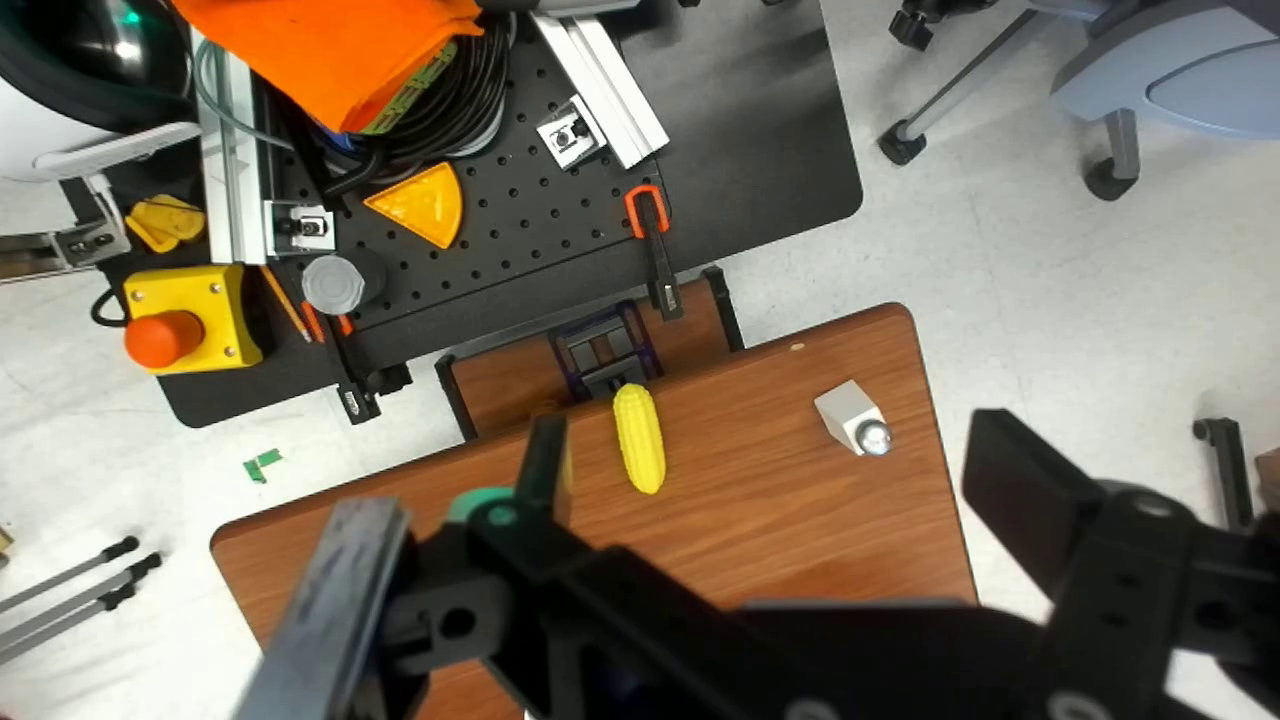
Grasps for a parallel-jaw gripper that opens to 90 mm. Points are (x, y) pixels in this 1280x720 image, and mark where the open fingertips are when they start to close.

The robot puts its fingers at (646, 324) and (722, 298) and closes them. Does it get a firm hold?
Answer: No

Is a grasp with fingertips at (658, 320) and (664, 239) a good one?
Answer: No

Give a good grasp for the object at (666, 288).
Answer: [[635, 258], [676, 246]]

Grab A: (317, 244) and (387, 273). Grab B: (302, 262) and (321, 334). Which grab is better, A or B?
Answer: A

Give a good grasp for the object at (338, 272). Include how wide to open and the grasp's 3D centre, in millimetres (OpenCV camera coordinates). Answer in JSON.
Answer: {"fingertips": [[325, 241], [365, 317]], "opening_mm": 63, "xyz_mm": [-223, -63, 552]}

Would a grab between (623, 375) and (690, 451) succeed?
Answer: No

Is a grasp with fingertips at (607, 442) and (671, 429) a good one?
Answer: Yes

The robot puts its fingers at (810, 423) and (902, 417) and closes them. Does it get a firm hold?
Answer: Yes

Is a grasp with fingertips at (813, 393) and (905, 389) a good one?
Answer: No

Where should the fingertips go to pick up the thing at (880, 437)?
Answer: [[829, 447], [884, 393]]

